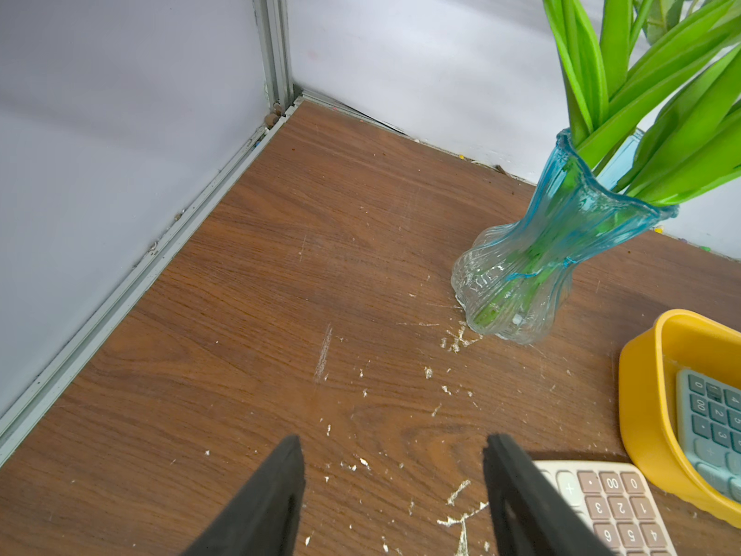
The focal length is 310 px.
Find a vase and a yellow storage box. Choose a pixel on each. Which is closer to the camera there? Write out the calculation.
Vase: pixel (512, 274), depth ≈ 27.6 cm
Yellow storage box: pixel (685, 342), depth ≈ 33.9 cm
Comparison: 27.6 < 33.9
Closer to the camera: vase
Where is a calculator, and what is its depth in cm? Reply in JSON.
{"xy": [605, 491], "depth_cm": 26.5}
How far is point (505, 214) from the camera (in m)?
0.44
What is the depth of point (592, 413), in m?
0.32
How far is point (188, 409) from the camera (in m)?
0.26
